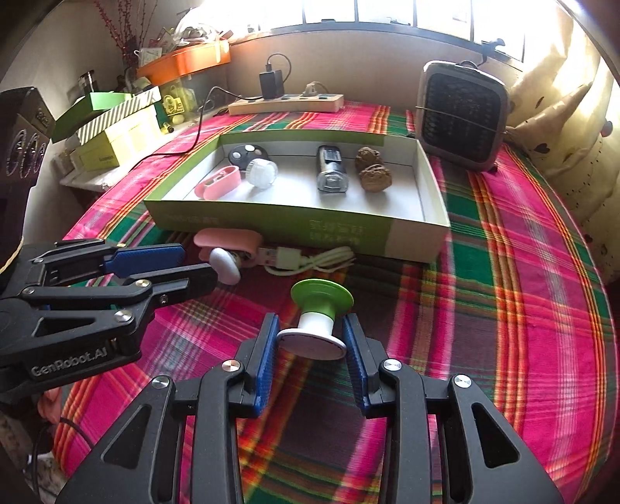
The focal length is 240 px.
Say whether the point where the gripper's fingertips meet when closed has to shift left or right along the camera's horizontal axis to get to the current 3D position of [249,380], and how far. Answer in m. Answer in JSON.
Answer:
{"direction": "left", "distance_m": 0.021}

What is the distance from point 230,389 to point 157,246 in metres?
0.11

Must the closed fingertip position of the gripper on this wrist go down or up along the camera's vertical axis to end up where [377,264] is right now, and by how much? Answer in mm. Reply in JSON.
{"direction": "up", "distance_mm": 34}

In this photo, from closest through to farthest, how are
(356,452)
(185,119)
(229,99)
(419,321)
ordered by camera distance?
(356,452) → (419,321) → (185,119) → (229,99)

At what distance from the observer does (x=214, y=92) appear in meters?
0.53

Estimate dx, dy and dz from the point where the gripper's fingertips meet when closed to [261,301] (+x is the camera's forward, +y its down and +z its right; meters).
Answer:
(0.016, -0.011, -0.030)

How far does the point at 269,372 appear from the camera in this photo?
0.09m

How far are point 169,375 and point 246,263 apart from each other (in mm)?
91

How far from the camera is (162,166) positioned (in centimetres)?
30.6

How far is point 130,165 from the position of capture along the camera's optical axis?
14.19 inches

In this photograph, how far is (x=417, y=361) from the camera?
113mm

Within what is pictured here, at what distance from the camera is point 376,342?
0.10m

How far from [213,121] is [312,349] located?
537mm

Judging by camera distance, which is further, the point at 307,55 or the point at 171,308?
the point at 307,55

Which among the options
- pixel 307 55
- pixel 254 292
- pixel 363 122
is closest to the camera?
pixel 254 292

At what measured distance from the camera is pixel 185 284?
10.8 centimetres

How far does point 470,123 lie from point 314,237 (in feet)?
0.78

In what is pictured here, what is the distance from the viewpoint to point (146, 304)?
0.08 meters

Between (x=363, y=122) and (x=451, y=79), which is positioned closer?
(x=451, y=79)

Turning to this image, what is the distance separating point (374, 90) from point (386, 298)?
55.0 cm

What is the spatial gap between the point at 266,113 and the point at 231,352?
48.2 centimetres

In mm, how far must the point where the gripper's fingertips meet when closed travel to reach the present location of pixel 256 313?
34

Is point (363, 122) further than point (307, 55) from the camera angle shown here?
No

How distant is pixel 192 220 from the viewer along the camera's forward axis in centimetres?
17.2

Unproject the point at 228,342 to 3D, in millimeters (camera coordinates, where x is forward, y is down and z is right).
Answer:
(128, 48, -46)

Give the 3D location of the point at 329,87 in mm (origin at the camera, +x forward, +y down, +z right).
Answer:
(495, -442, 54)

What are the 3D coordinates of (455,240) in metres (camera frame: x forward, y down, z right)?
(0.166, -0.015, 0.118)
